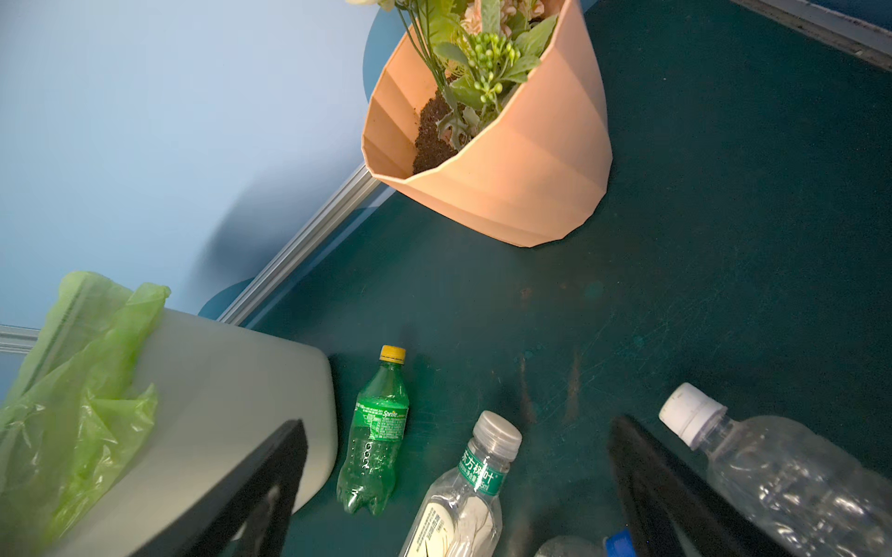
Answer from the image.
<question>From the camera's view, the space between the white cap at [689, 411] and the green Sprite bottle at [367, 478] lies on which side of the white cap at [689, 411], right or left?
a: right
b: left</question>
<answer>b</answer>
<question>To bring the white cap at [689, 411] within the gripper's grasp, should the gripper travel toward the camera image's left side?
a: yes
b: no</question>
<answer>b</answer>
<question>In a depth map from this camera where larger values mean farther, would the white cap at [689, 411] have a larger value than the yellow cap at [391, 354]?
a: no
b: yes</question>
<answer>a</answer>
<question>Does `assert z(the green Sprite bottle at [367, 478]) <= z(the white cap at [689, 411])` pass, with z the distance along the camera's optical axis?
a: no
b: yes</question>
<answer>a</answer>
